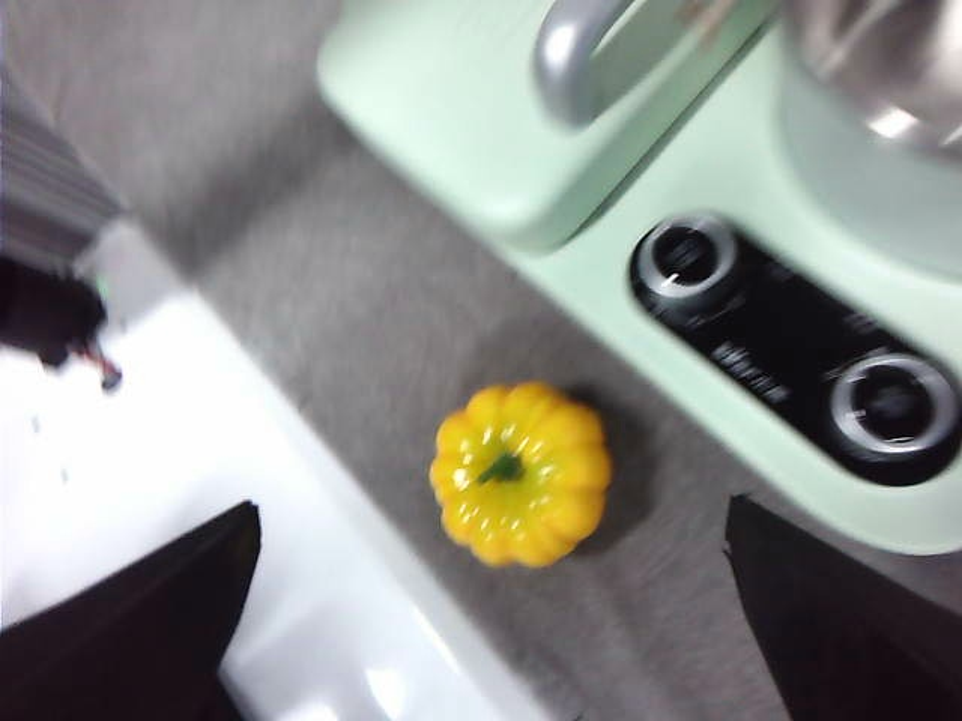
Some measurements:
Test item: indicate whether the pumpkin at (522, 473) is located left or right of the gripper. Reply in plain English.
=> The pumpkin at (522, 473) is positioned to the gripper's right.
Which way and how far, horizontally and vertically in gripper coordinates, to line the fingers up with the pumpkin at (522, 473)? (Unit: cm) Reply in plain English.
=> The in-plane displacement from the gripper axis to the pumpkin at (522, 473) amounts to 1.2 cm right and 7.5 cm down.
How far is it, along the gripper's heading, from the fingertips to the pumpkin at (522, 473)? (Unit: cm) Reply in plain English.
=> The approach depth from the fingertips to the pumpkin at (522, 473) is about 14.1 cm.
